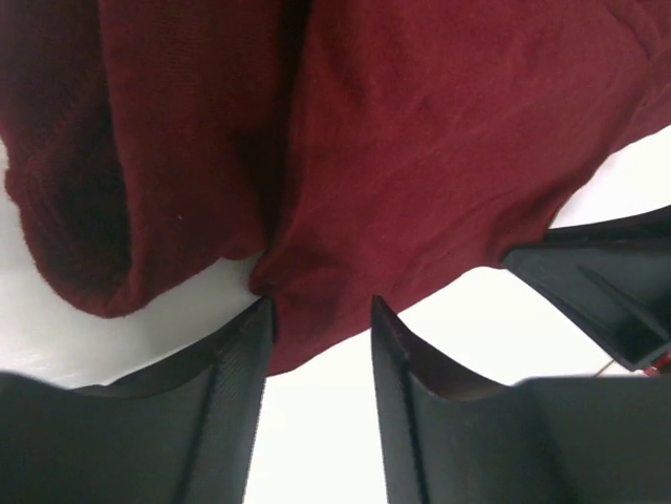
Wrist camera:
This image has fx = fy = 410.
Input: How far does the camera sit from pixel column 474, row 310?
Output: Its depth is about 26.0 cm.
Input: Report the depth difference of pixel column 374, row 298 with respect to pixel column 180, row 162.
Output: 5.2 cm more distance.
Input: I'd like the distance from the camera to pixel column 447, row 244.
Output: Roughly 19.1 cm.
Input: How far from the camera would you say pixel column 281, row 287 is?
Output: I'd estimate 14.0 cm.
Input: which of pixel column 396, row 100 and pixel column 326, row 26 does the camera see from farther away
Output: The farther one is pixel column 396, row 100.
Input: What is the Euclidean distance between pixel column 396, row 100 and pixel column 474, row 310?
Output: approx 18.2 cm
